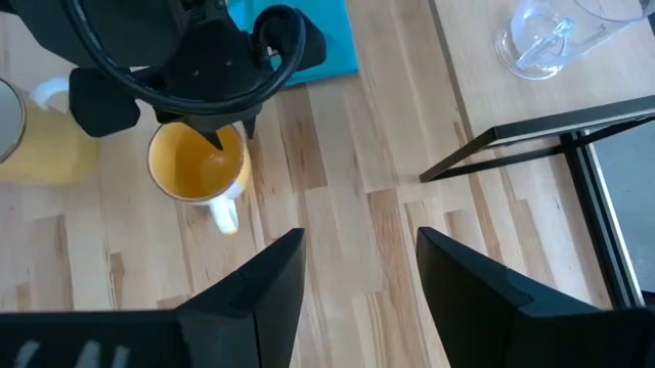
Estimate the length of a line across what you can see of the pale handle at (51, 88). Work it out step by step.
Actual size ≈ 3.3 cm
Endpoints: (37, 103), (63, 77)
Size in pixels = √((63 - 37)² + (103 - 77)²) = 37 px
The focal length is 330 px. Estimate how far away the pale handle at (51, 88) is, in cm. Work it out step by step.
Distance from the camera = focal length × actual size / size in pixels = 330 × 3.3 / 37 = 29.4 cm
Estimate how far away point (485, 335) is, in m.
0.066
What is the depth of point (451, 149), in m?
0.429
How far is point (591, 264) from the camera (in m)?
0.423
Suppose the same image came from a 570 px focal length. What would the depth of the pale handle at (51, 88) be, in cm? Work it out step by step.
Distance from the camera = focal length × actual size / size in pixels = 570 × 3.3 / 37 = 50.8 cm
